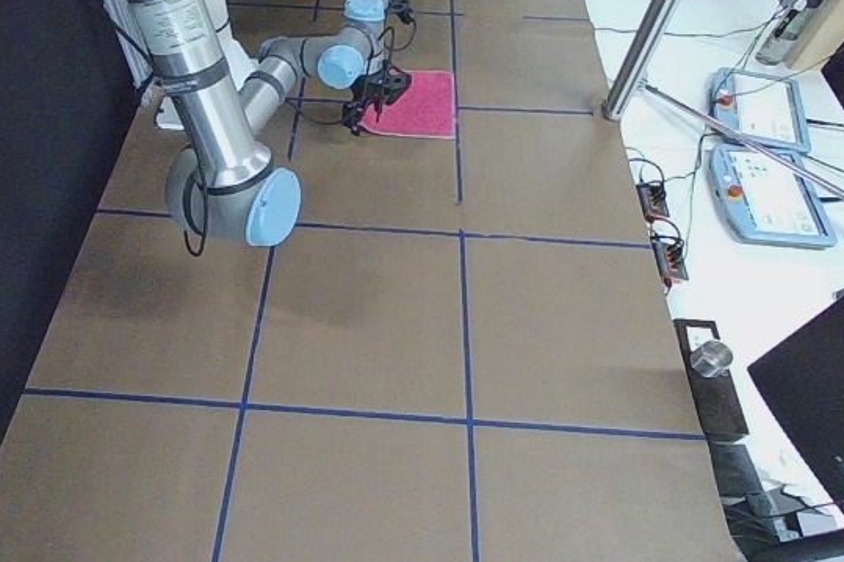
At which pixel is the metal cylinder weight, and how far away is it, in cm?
(710, 359), 107.7 cm
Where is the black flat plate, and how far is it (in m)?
(717, 399), 1.066 m
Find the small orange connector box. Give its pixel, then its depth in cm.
(652, 194), 138.0 cm
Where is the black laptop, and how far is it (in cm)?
(808, 381), 88.0 cm
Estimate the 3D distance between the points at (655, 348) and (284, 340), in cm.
70.1
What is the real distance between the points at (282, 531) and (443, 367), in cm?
39.2
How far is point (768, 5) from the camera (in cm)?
188.8
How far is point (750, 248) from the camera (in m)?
1.341
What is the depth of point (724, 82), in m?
1.633
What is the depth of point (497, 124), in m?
1.431
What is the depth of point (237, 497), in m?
0.934
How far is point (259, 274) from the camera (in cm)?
117.7
